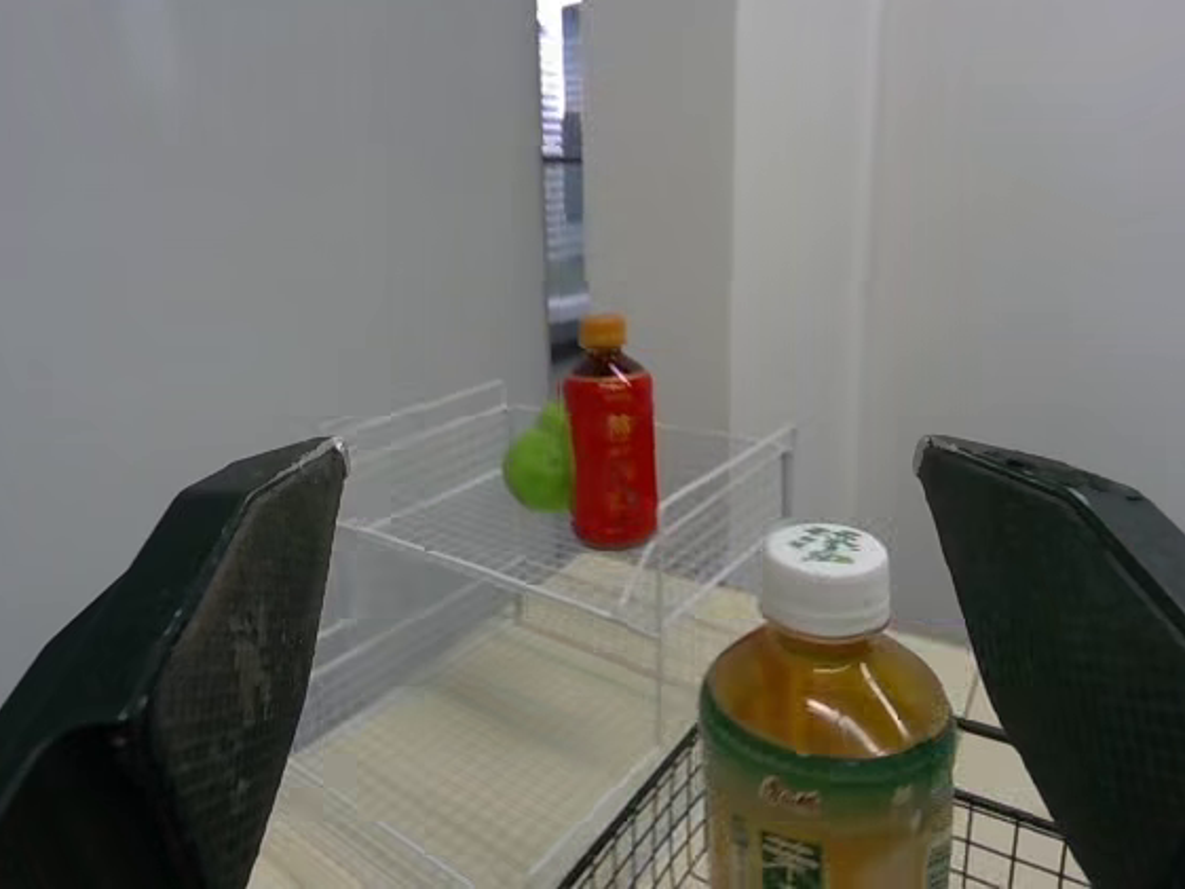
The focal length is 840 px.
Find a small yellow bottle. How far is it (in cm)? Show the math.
Position in the image: (824, 719)
Edges: (700, 706), (949, 706)
Size in the image = 949 - 700 = 249 px
Real size ~ 6.1 cm
Depth = focal length * real size / size in the image = 840 * 6.1 / 249 = 20.6 cm
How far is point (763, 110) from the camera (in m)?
0.832
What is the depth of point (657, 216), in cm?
88.7
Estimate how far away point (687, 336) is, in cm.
90.3
